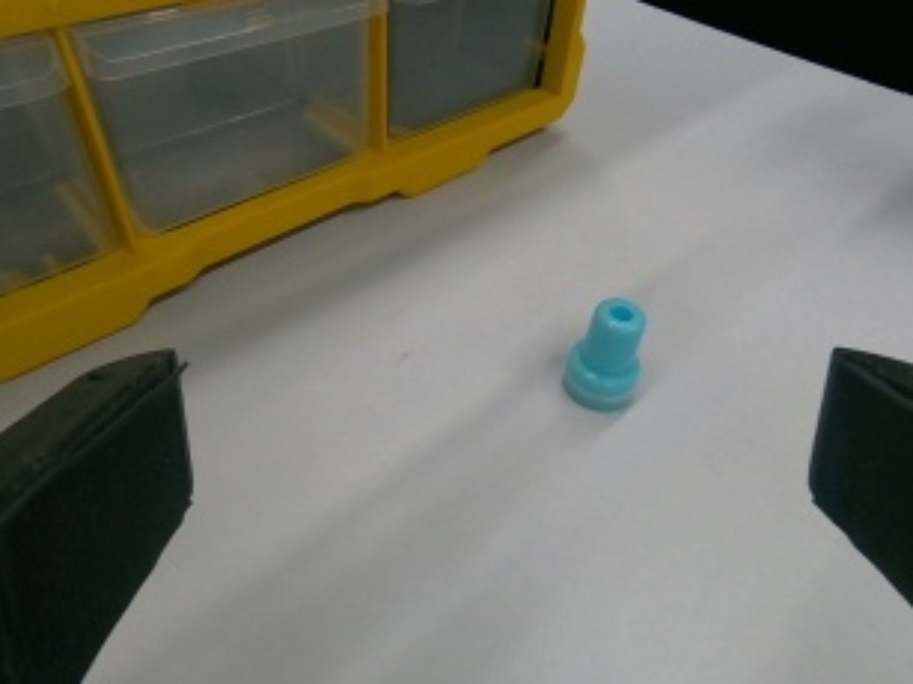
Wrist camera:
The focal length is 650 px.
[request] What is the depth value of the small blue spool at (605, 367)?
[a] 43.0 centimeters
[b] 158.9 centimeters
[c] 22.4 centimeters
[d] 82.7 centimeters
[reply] c
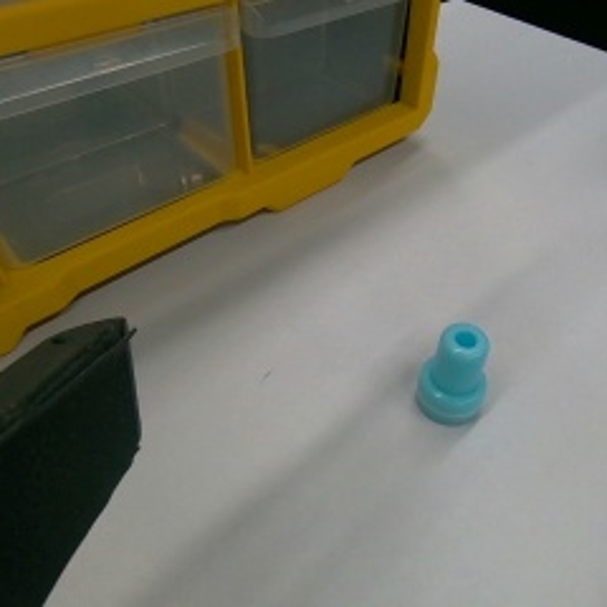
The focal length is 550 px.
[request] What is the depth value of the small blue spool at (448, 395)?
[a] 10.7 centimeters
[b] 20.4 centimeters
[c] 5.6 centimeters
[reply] b
